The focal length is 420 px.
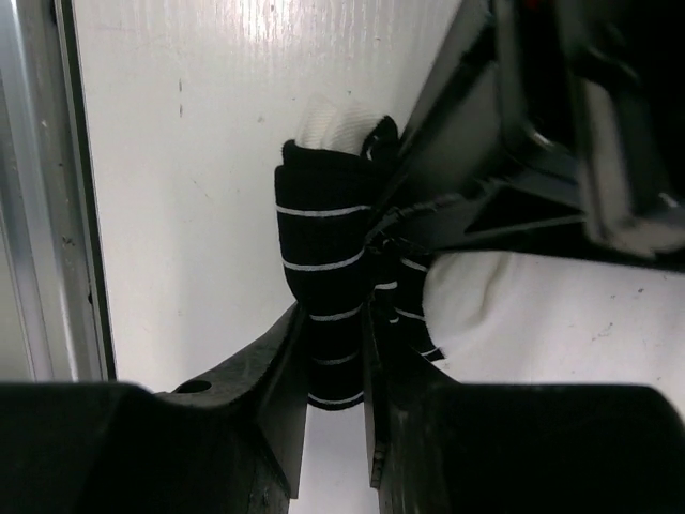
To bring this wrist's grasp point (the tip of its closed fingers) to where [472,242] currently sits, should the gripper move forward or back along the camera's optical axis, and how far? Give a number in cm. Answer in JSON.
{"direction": "back", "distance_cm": 3.2}

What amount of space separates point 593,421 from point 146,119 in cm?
15.4

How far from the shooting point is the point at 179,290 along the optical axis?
0.163m

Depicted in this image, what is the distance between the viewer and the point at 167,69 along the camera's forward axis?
138 millimetres

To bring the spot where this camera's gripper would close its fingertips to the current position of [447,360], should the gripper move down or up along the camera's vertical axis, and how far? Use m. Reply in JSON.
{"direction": "down", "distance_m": 0.024}

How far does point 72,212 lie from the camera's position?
15.5 cm

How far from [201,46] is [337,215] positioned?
0.074 m

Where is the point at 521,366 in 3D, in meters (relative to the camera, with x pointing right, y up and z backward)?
(0.069, -0.045, -0.168)

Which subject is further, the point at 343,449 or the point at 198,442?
the point at 343,449

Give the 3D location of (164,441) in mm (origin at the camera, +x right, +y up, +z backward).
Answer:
(-19, -19, -43)

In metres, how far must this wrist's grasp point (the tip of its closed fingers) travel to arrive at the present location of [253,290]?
0.035

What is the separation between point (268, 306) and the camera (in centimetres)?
16.4

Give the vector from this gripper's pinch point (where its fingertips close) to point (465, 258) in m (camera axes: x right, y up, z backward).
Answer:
(0.047, 0.017, -0.005)

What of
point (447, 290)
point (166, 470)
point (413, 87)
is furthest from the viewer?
point (447, 290)

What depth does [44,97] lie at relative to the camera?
14.1 centimetres

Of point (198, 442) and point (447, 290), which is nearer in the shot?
point (198, 442)

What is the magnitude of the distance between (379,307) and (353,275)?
0.024m

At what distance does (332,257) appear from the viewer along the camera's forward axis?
0.121m

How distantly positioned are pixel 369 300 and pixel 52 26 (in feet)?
0.444

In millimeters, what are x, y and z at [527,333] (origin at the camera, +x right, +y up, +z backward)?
(69, -31, -164)

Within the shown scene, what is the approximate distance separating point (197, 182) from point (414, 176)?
81 millimetres

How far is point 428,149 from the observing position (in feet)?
0.340

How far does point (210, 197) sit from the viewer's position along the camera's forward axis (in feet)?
0.495

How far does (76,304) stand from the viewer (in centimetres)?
16.6

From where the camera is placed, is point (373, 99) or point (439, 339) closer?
point (373, 99)

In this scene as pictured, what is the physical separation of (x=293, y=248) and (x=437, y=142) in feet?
0.166

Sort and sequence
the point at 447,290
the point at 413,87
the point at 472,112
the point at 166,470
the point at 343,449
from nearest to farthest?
the point at 166,470 < the point at 472,112 < the point at 413,87 < the point at 447,290 < the point at 343,449
